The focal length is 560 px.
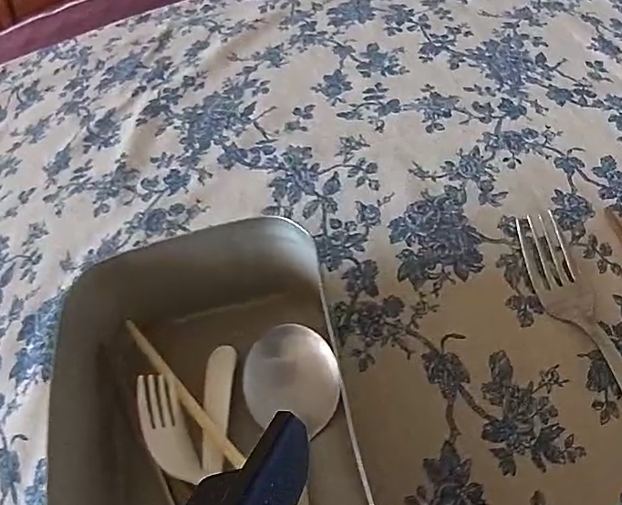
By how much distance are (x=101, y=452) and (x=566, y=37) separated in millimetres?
454

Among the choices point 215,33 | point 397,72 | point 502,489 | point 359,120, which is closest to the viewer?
point 502,489

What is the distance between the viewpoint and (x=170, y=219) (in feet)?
1.132

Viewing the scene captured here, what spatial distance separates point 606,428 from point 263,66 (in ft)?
1.250

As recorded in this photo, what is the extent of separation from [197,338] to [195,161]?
145mm

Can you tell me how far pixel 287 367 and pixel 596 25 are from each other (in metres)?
0.415

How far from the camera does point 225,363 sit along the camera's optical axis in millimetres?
253

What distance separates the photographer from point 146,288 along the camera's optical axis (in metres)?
0.265

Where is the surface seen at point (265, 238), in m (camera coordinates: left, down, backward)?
(0.020, -0.006, -0.252)

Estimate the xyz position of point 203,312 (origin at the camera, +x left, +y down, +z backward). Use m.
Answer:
(0.055, 0.029, -0.282)

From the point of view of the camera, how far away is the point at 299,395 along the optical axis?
0.752 feet

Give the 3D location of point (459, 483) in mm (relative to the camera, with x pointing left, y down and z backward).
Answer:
(-55, 92, -204)

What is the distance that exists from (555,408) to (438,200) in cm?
14.0

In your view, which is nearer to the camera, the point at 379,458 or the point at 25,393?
the point at 379,458

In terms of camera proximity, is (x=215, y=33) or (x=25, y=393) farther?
(x=215, y=33)

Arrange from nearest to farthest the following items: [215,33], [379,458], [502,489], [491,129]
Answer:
[502,489], [379,458], [491,129], [215,33]

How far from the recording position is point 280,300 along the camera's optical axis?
0.908 ft

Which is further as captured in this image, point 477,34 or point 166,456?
point 477,34

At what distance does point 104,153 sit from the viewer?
1.370ft

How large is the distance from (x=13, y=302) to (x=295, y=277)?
0.201 metres

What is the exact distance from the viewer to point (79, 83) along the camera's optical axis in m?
0.522

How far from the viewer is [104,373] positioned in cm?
25.5

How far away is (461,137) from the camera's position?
1.133 feet
